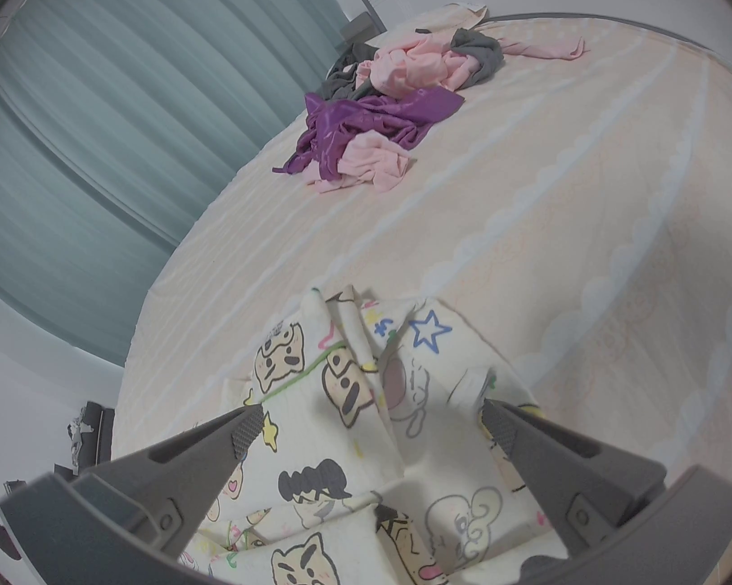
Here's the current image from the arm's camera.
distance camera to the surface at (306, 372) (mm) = 124
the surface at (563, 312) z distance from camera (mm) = 95
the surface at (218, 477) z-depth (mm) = 55
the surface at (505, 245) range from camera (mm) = 129
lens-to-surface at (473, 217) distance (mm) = 151
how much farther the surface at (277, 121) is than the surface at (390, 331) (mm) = 965
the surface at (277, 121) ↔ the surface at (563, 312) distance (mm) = 1530
